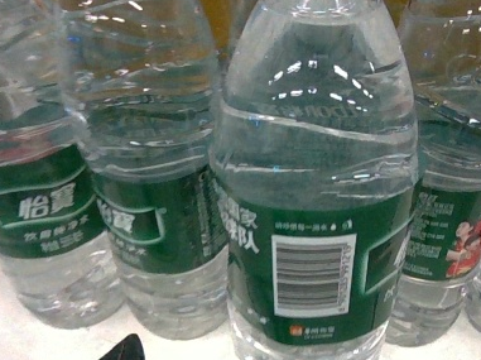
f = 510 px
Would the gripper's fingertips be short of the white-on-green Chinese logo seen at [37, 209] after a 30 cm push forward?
no
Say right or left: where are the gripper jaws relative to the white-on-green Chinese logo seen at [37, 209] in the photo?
right
